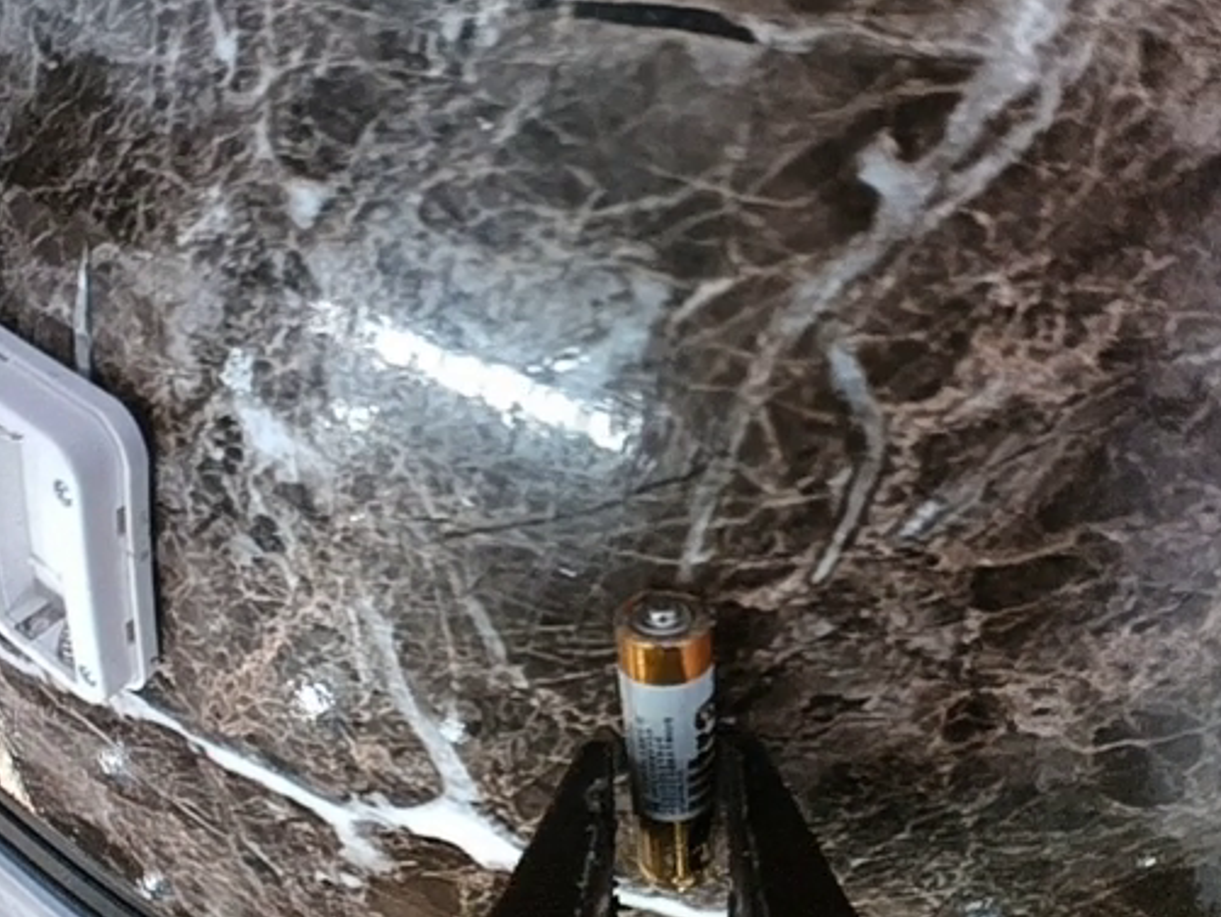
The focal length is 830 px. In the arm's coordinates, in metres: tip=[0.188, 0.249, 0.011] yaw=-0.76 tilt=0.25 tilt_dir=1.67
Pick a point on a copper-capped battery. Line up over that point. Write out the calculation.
Copper-capped battery: pixel (660, 626)
Spot straight below the gripper: (675, 756)
Error right in the image: about 0.000 m
Error up in the image: about 0.026 m
Image right, in the arm's axes = (cos(yaw), sin(yaw)) = (cos(-0.76), sin(-0.76)) = (0.725, -0.689)
Image up, in the arm's axes = (-sin(yaw), cos(yaw)) = (0.689, 0.725)
Move = error right * image right + error up * image up = 0.000 * (0.725, -0.689) + 0.026 * (0.689, 0.725) = (0.018, 0.019) m
Target = tip + move = (0.188, 0.249) + (0.018, 0.019) = (0.206, 0.268) m
Distance to move = sqrt(0.018^2 + 0.019^2) = 0.026 m
Lined up before moving (within 0.02 m)? 0.026 >= 0.02, so no
